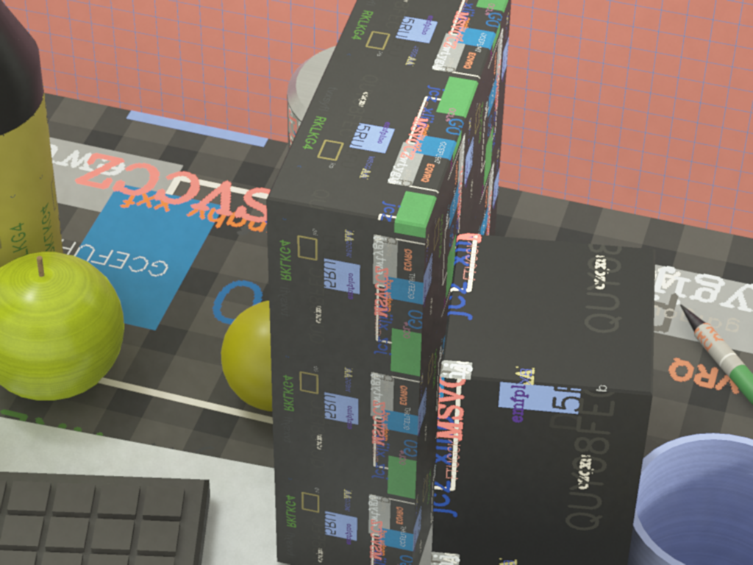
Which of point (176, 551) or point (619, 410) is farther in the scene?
point (176, 551)

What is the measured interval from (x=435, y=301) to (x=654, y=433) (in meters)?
0.19

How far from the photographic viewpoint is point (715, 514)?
0.83 metres

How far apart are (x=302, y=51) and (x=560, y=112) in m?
0.16

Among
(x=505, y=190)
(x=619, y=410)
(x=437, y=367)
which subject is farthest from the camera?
(x=505, y=190)

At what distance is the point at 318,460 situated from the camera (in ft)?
2.71

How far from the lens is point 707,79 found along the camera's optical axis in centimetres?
119.9

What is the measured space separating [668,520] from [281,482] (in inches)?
6.12

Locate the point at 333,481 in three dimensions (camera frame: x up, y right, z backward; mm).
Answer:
(-79, -17, -833)

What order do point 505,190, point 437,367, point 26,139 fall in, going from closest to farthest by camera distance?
point 437,367 → point 26,139 → point 505,190

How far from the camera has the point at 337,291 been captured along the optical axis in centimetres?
76.2

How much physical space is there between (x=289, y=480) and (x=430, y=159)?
159 millimetres

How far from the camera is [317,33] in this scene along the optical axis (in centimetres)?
126.2

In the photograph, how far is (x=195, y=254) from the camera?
3.347 feet

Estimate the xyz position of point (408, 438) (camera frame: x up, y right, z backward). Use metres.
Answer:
(-0.060, 0.012, -0.805)

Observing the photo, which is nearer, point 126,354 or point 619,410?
point 619,410

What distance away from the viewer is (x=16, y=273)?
0.92 metres

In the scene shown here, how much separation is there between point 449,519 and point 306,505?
12.9 centimetres

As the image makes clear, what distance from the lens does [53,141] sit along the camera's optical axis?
3.550 feet

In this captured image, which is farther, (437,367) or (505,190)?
(505,190)

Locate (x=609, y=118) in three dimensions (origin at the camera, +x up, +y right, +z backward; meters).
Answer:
(0.097, 0.139, -1.239)

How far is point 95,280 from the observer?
0.92 metres

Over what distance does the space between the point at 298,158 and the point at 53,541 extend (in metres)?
0.21
